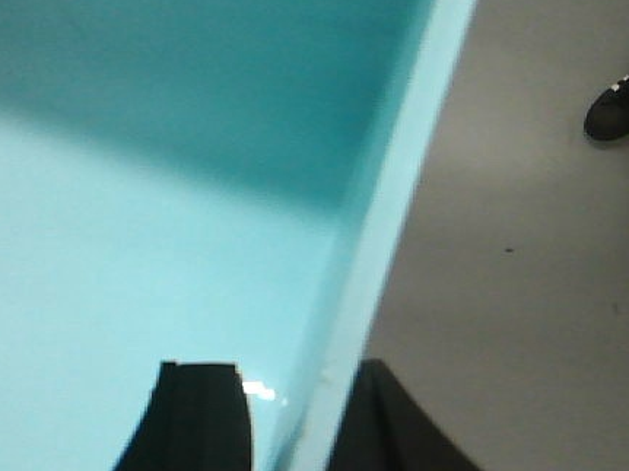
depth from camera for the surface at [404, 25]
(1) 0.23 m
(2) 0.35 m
1
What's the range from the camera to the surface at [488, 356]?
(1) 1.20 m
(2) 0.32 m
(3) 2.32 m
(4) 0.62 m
1
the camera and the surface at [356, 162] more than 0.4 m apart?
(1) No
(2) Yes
1
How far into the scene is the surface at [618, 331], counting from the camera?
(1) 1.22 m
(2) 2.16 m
1
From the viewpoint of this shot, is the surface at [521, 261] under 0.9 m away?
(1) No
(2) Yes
1
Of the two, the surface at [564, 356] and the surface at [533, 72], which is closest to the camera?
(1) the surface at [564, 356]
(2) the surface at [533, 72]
1
